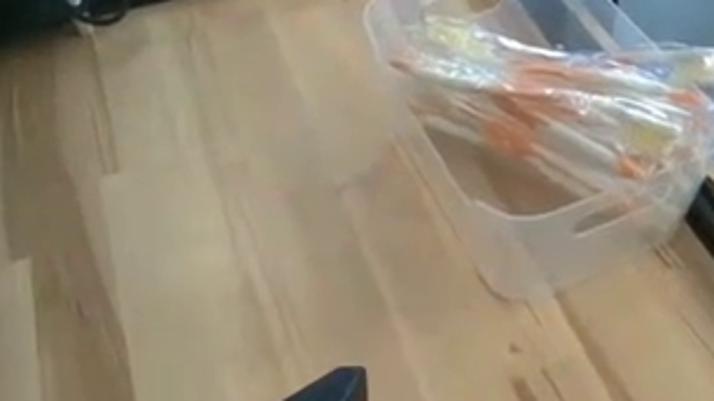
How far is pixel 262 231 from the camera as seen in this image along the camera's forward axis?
1.518 ft

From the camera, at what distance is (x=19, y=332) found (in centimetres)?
43.8

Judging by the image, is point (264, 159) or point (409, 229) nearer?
point (409, 229)

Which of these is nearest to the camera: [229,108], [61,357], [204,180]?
[61,357]

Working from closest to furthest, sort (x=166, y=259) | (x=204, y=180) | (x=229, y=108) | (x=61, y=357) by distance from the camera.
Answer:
(x=61, y=357) → (x=166, y=259) → (x=204, y=180) → (x=229, y=108)

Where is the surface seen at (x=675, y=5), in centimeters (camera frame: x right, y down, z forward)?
(84.7, -52.4, 194.1)

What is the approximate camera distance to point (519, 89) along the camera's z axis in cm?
39.5

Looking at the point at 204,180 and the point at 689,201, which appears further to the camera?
the point at 204,180

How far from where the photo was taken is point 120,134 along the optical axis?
0.535 m

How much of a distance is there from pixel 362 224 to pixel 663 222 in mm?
175

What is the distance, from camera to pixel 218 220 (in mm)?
474

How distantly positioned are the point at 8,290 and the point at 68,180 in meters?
0.083

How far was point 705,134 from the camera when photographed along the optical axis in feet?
1.175

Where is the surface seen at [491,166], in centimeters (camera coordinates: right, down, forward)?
(8.4, -2.1, 46.4)

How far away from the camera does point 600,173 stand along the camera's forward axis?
0.357m

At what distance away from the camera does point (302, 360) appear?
0.401 meters

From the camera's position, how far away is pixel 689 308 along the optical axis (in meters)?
0.387

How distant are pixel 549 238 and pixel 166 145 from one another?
0.895 ft

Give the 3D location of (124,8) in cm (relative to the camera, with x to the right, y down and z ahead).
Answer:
(-16.9, -14.3, 62.1)

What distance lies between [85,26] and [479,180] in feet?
1.075

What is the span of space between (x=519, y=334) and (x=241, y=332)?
5.85 inches

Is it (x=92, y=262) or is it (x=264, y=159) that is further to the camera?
(x=264, y=159)

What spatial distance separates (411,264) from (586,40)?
0.588 feet
